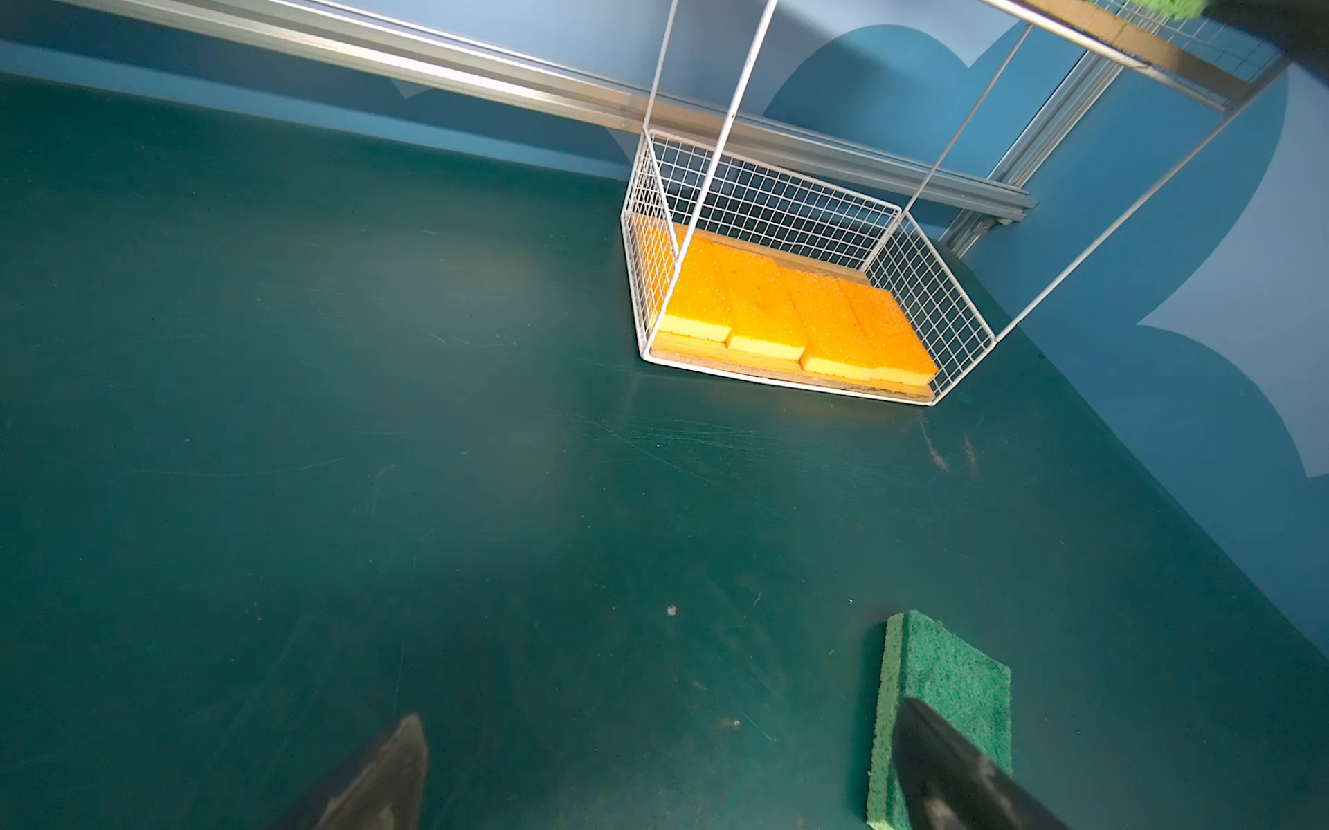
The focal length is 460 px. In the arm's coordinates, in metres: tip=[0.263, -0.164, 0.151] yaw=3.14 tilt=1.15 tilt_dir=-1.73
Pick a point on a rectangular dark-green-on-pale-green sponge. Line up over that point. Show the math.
Rectangular dark-green-on-pale-green sponge: pixel (934, 669)
Where the gripper would land: (552, 760)
Offset right in the picture ≈ 0.211 m
Offset up in the picture ≈ 0.044 m
Picture right, in the arm's axes = (cos(yaw), sin(yaw)) = (cos(3.14), sin(3.14)) = (-1.000, 0.002)
Picture up, in the arm's axes = (-sin(yaw), cos(yaw)) = (-0.002, -1.000)
Move = offset right × picture right + offset up × picture up = 0.211 × (-1.000, 0.002) + 0.044 × (-0.002, -1.000) = (-0.211, -0.044) m
Goal = tip + move = (0.263, -0.164) + (-0.211, -0.044) = (0.052, -0.208) m
Length of the move = √((-0.211)² + (-0.044)²) = 0.216 m
Lined up to begin with (within 0.02 m)? 0.216 ≥ 0.02, so no
